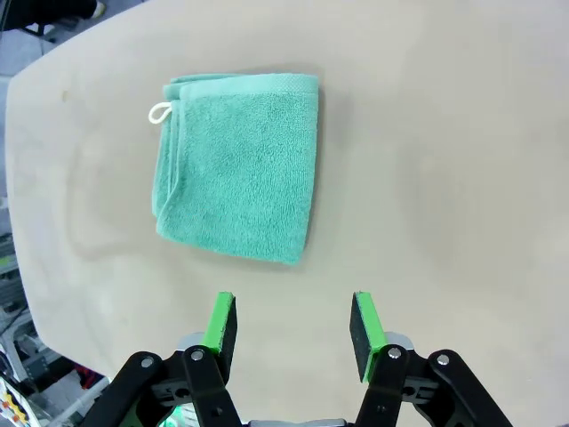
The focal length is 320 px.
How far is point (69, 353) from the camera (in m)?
0.536
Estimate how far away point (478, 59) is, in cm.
24.5
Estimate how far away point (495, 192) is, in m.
0.265
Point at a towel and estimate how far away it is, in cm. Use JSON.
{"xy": [241, 178], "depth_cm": 32.3}
